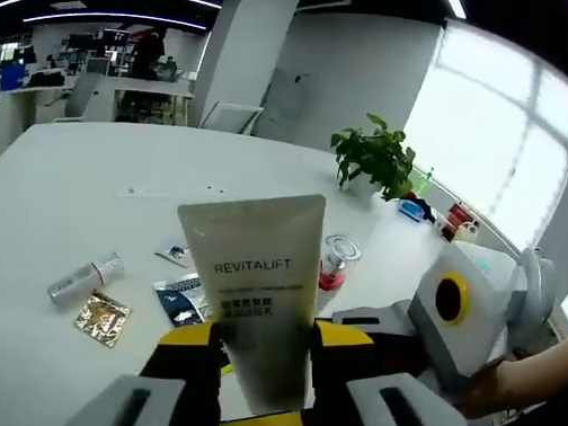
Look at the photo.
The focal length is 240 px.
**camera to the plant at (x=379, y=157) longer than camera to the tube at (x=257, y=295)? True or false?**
True.

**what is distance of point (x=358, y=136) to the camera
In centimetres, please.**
Approximately 88.9 centimetres.

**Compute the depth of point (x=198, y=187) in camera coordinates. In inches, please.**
Approximately 22.6 inches.

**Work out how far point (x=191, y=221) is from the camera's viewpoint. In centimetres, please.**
Approximately 8.7 centimetres.

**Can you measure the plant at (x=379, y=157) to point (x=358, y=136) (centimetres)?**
Approximately 12.6 centimetres.

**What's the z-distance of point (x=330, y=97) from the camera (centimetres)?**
Approximately 277.4 centimetres.

